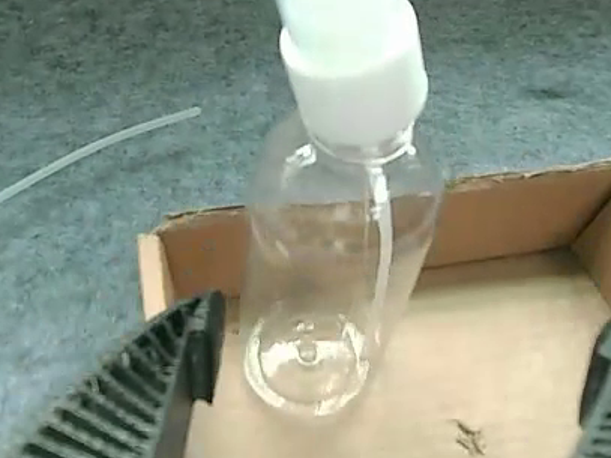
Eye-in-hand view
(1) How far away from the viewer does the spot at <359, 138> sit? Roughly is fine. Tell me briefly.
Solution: 5 inches.
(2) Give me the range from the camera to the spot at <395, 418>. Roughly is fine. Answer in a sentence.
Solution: It's roughly 8 inches from the lens.
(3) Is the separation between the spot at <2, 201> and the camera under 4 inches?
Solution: No.
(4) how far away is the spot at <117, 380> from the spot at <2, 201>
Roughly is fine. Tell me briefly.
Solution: About 6 inches.
